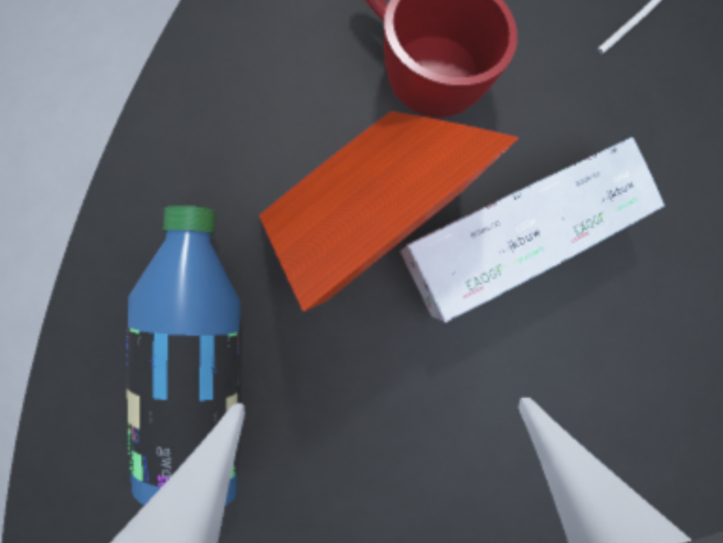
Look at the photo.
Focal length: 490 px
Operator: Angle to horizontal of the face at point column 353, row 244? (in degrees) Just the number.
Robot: 60
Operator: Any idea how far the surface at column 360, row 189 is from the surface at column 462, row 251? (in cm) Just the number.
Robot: 6.2
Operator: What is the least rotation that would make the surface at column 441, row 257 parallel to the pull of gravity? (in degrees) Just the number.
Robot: 90
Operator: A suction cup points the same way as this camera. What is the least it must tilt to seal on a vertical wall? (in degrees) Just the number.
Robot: 89
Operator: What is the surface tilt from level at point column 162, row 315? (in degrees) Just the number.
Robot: 1
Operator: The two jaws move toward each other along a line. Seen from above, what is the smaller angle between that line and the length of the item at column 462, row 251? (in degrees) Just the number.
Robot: 26
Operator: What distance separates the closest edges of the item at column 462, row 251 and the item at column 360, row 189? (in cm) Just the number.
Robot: 0.5
